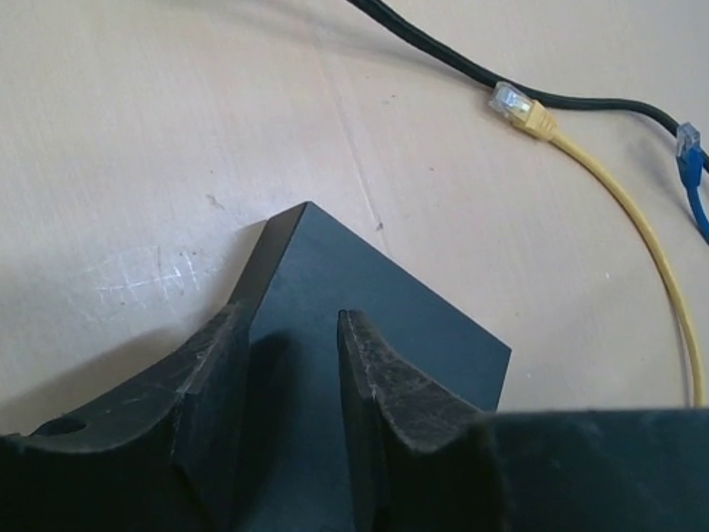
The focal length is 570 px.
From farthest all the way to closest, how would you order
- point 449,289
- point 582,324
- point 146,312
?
1. point 582,324
2. point 449,289
3. point 146,312

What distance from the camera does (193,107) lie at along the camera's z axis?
6.82 inches

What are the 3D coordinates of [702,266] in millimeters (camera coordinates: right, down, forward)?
(222, 0, 374)

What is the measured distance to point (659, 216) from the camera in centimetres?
34.9

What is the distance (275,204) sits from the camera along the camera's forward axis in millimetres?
187

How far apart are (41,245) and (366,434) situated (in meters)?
0.113

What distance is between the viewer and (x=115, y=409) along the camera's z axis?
79 millimetres

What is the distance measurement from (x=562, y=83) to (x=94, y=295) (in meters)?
0.263

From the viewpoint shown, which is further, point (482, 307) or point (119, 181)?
point (482, 307)

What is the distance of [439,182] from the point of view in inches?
9.31

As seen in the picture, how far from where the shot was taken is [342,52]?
8.46 inches

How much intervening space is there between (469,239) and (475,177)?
1.16 inches

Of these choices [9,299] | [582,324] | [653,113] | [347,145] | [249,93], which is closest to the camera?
[9,299]

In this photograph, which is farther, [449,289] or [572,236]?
[572,236]

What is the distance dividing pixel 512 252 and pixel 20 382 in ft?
0.658

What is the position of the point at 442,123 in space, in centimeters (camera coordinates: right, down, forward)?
(3.7, -6.1, 24.3)

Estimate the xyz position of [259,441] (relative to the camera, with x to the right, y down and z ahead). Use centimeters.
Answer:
(-2.5, 4.5, 14.6)

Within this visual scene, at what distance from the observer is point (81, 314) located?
0.475ft

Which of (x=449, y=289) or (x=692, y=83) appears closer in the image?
(x=449, y=289)

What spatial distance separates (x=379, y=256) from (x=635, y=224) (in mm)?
217

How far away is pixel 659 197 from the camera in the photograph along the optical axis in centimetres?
35.2

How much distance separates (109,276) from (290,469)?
2.80 inches

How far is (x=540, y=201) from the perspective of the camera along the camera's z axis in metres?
0.278
